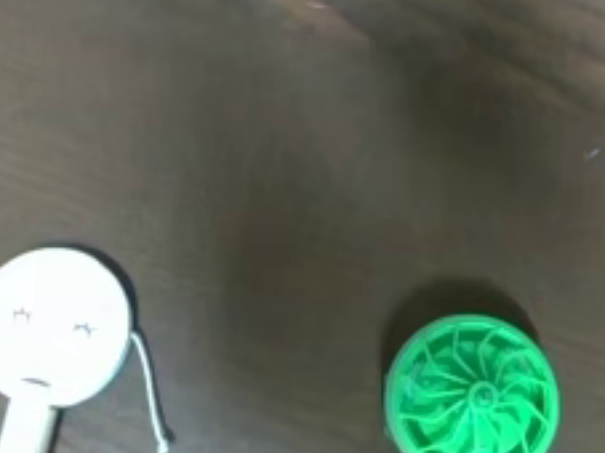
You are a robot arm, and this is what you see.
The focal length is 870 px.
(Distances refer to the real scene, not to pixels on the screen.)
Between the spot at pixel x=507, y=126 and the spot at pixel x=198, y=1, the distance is 4.6 inches.
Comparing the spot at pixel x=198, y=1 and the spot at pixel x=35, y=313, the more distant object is the spot at pixel x=198, y=1.
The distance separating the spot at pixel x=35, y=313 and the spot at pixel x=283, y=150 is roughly 3.9 inches.
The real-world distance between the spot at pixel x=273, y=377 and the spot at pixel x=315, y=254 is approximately 1.7 inches.
